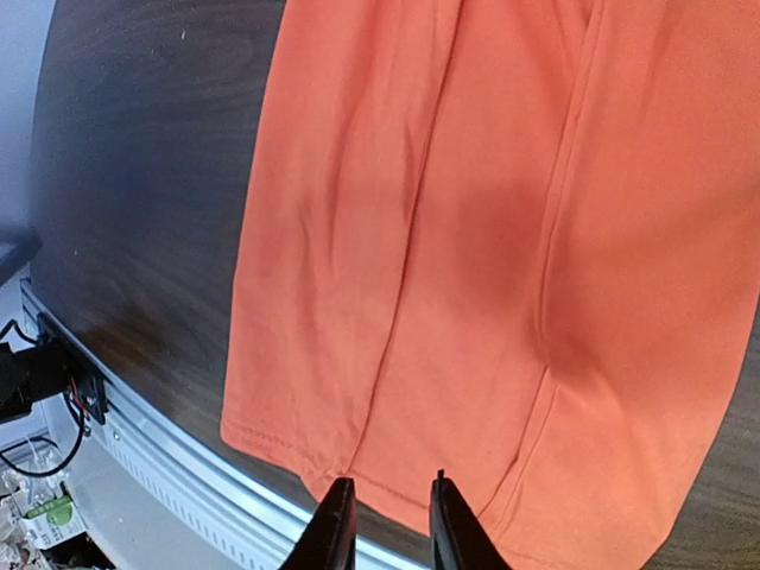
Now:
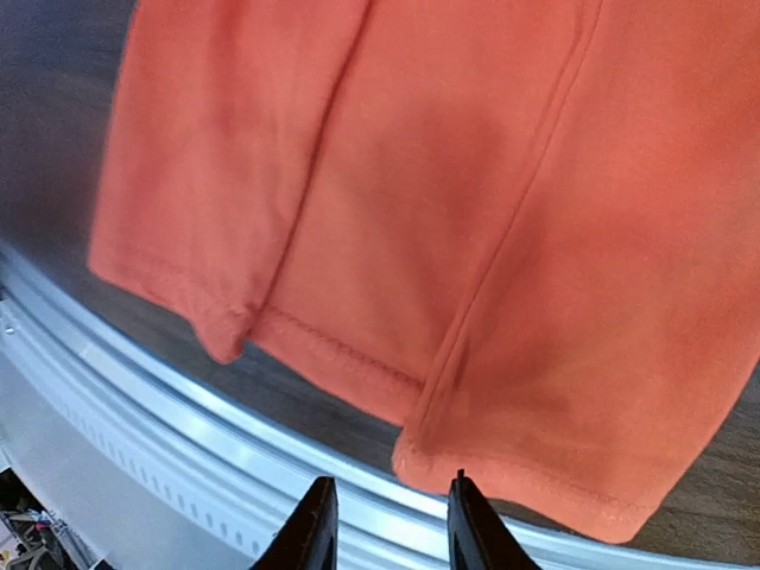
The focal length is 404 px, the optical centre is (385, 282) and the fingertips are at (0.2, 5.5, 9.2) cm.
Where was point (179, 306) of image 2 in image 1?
[291, 467]
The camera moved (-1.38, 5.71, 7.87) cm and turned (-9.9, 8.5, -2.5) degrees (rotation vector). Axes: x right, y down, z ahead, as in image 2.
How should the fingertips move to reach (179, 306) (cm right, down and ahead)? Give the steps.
In image 1: (291, 467)
Lens distortion: too large to triangulate
Estimated depth ~ 14.1 cm
Right of the camera ~ -7.9 cm
Down from the camera ~ 0.9 cm
Offset = (right, down, depth) - fingertips = (-7.9, 0.9, 14.1) - (0.2, 5.5, 9.2) = (-8.1, -4.6, 4.9) cm
Between the fingers? no
